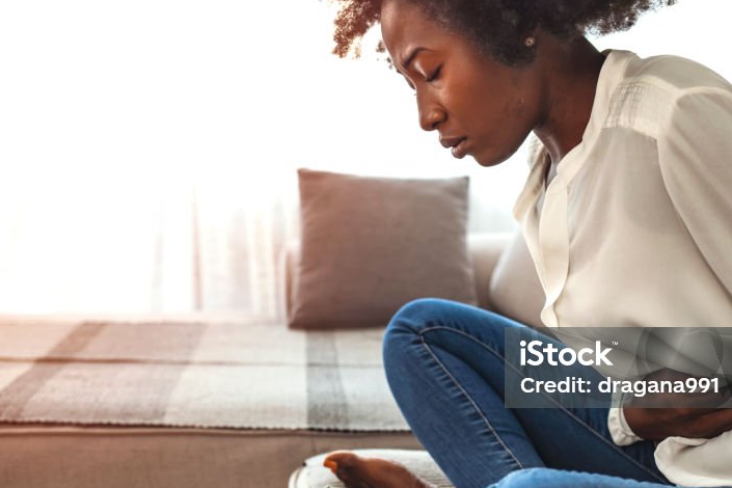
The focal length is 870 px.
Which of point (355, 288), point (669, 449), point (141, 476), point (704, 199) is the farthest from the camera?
point (355, 288)

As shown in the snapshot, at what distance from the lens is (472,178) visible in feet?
9.35

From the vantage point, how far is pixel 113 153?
271 centimetres

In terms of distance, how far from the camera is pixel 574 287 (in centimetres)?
89

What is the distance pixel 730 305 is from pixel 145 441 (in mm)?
992

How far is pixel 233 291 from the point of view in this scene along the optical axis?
277cm

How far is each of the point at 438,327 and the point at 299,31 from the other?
174 cm

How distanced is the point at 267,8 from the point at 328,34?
8.0 inches

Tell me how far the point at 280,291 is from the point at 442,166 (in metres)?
0.66

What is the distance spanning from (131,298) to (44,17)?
89 centimetres

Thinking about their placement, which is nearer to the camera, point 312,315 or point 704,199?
point 704,199

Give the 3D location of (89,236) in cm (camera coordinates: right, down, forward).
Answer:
(-85, -2, 273)

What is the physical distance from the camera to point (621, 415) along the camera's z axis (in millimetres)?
976

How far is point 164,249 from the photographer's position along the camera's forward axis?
2762mm

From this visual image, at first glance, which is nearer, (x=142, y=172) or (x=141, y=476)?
(x=141, y=476)

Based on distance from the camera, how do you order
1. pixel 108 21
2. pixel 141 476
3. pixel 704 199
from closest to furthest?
pixel 704 199 < pixel 141 476 < pixel 108 21

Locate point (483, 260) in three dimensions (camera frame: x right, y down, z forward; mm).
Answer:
(319, 44, 2362)

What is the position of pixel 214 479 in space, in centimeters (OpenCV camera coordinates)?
(-25, 39, 144)

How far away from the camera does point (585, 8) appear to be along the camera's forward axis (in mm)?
950

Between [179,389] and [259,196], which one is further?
[259,196]

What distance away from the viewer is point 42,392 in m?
1.56

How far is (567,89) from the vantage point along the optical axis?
967mm

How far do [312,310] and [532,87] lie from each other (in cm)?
130
